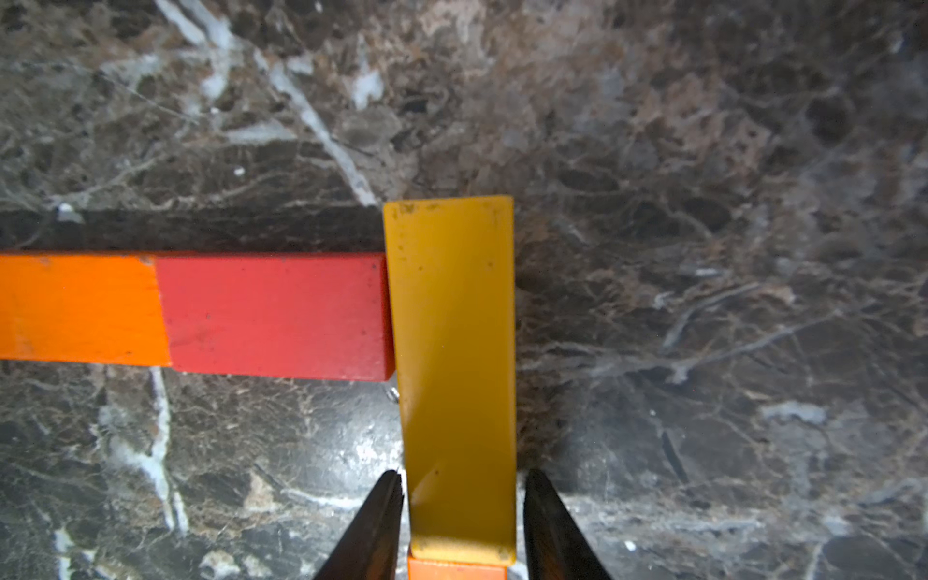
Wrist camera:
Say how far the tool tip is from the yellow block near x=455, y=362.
approx. 1.6 in
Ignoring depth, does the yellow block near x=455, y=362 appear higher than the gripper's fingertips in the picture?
yes
